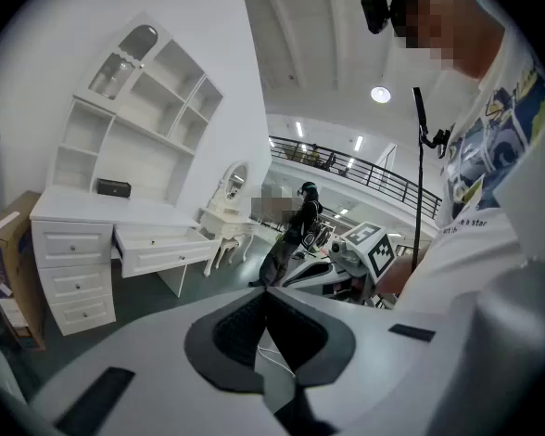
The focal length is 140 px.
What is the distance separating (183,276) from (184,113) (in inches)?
55.14

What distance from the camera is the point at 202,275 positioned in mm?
1558

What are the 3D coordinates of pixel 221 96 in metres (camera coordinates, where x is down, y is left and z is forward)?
(-1.082, 0.436, 0.970)

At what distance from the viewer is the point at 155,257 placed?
0.471 meters

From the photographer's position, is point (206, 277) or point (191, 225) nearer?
point (191, 225)

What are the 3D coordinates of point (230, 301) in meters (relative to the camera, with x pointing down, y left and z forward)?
(0.053, 0.026, 0.077)

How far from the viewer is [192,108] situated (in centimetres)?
78.4

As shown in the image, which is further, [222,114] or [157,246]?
[222,114]

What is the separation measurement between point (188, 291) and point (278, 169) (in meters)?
3.866

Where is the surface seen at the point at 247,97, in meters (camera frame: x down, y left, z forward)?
(-1.454, 0.291, 1.368)

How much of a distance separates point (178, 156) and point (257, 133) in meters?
1.255

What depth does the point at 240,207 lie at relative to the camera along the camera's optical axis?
2300 millimetres

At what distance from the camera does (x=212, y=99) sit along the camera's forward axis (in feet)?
3.276

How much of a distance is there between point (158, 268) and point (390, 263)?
79.7cm

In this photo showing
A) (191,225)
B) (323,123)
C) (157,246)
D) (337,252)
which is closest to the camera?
(337,252)

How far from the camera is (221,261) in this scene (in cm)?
208.9

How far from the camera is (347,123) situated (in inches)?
149.23

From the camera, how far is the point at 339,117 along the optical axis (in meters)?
3.722

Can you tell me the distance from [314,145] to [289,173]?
1.365 m

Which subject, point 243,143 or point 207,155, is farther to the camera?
point 243,143

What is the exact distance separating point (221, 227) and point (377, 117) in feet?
17.544

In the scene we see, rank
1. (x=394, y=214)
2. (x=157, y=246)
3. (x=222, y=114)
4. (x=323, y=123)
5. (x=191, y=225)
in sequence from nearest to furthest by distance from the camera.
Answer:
(x=157, y=246) < (x=191, y=225) < (x=222, y=114) < (x=394, y=214) < (x=323, y=123)

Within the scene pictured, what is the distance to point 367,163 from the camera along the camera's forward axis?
356.7 cm
